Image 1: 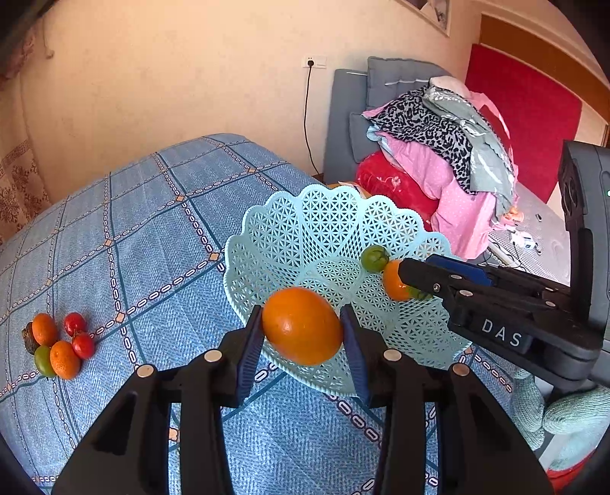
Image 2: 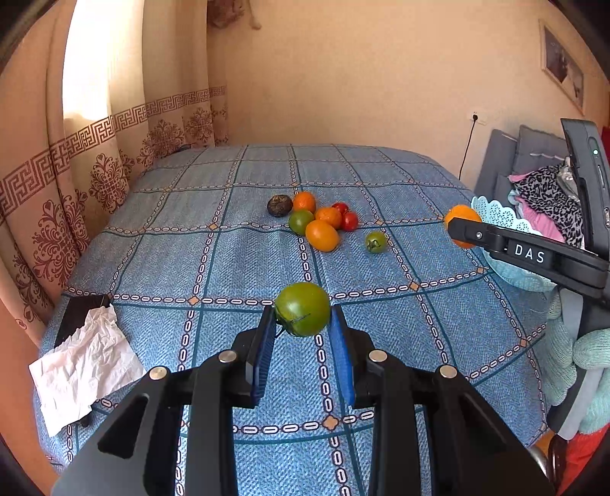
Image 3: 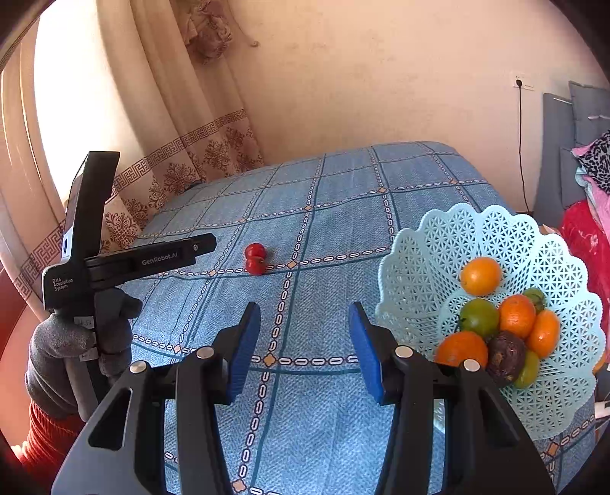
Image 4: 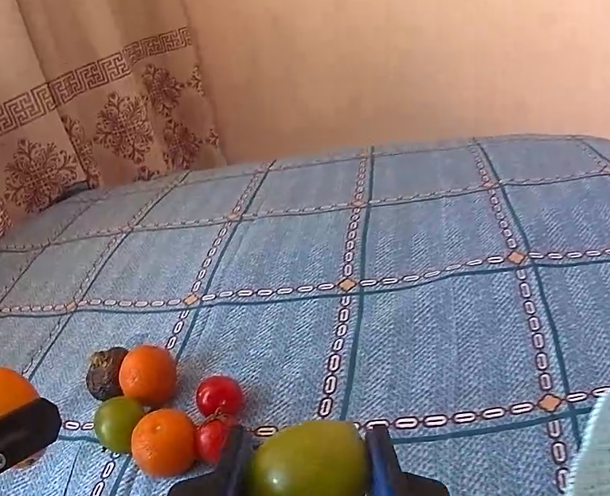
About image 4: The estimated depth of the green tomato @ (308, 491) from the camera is 96 millimetres.
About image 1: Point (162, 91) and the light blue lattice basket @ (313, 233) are 1054 millimetres apart.
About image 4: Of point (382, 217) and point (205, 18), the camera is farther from point (205, 18).
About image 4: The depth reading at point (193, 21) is 1130 millimetres.
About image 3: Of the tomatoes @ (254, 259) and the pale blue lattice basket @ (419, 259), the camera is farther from the tomatoes.
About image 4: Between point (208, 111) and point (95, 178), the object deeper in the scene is point (208, 111).
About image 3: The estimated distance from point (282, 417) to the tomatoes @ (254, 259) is 190 millimetres.
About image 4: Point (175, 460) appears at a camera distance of 238 millimetres.
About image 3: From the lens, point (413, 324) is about 156 millimetres away.
